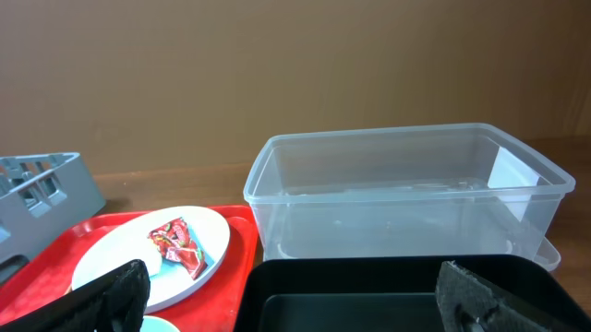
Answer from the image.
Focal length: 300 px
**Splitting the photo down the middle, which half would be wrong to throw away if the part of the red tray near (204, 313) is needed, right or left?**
Left.

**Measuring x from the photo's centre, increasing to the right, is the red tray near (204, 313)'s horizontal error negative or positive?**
Negative.

